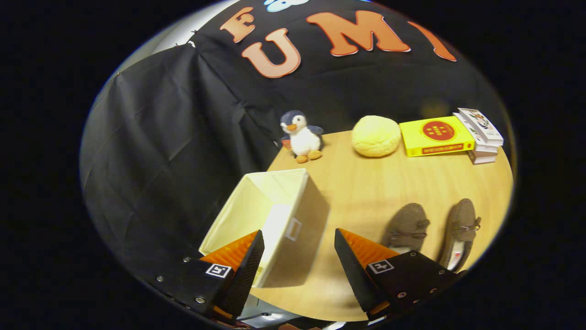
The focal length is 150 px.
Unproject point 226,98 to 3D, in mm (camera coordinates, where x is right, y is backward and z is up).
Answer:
(-451, -776, 525)

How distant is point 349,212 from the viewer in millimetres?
361

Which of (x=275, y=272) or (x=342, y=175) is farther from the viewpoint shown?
(x=342, y=175)

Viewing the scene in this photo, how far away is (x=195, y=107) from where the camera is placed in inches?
26.31

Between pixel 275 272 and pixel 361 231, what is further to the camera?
pixel 361 231

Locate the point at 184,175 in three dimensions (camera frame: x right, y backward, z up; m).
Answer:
(-0.601, -0.632, -0.026)

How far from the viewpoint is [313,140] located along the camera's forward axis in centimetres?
56.3

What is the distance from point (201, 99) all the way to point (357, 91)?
2.913 ft

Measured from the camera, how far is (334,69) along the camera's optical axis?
0.49 meters

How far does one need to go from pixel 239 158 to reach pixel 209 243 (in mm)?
753

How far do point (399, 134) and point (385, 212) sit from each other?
10.75 inches

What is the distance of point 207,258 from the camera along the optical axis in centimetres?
7.7

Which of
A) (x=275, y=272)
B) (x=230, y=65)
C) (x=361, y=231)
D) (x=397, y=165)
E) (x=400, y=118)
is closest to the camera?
(x=275, y=272)

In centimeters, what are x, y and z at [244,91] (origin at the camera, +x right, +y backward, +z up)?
(-33.6, -78.0, 56.8)

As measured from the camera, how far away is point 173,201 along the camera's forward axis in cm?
55.9

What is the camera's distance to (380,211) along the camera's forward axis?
12.66 inches

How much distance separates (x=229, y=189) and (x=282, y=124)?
1.981 ft

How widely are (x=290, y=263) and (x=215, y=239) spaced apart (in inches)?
7.48

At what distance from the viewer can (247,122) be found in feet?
2.91

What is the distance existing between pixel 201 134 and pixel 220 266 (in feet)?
2.91

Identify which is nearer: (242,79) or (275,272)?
(275,272)

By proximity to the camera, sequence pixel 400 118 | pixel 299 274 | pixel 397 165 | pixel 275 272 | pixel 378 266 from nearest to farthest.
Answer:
pixel 378 266, pixel 275 272, pixel 299 274, pixel 397 165, pixel 400 118

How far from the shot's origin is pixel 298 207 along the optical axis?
9.87 inches
